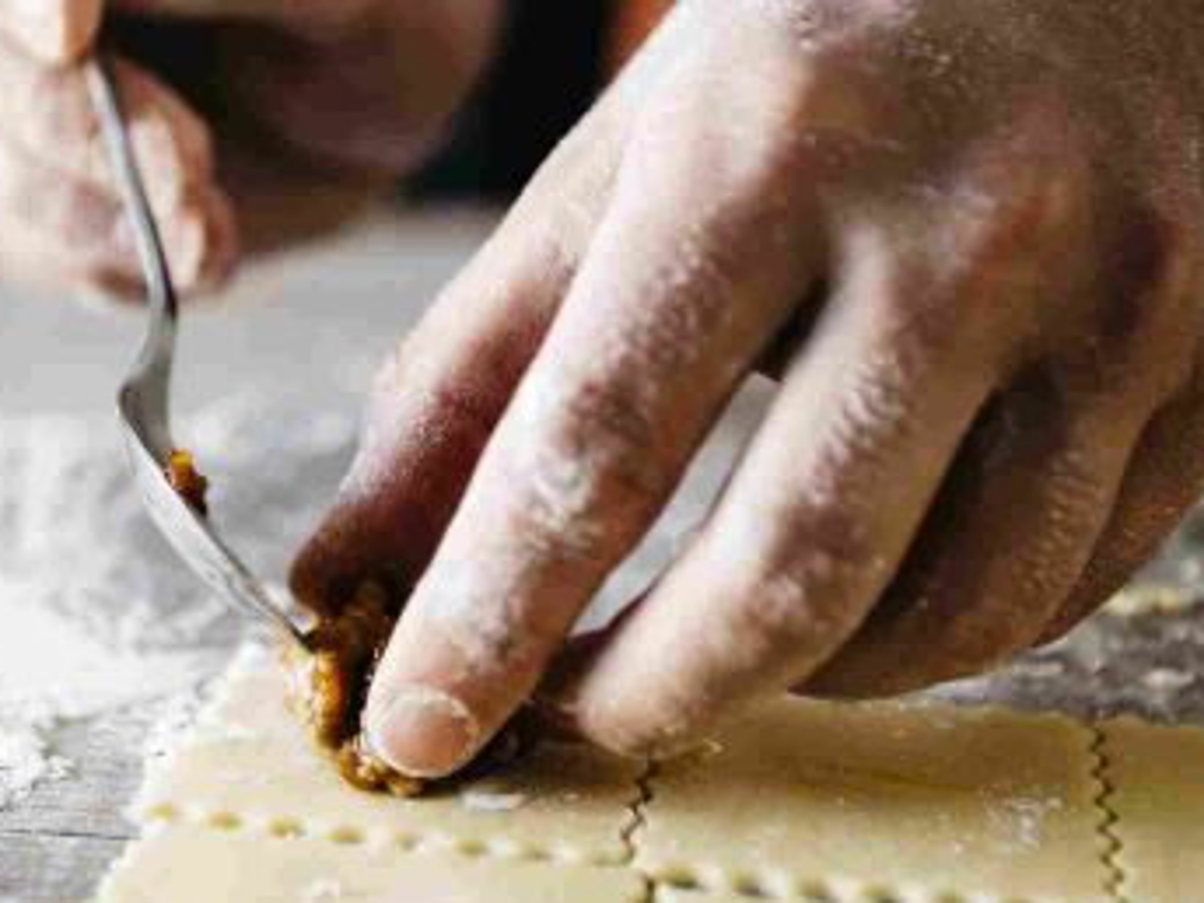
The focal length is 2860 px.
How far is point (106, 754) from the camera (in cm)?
40.7
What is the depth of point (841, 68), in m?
0.339
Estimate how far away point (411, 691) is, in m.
0.359
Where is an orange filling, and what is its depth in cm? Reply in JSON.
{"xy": [348, 687], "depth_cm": 38.6}
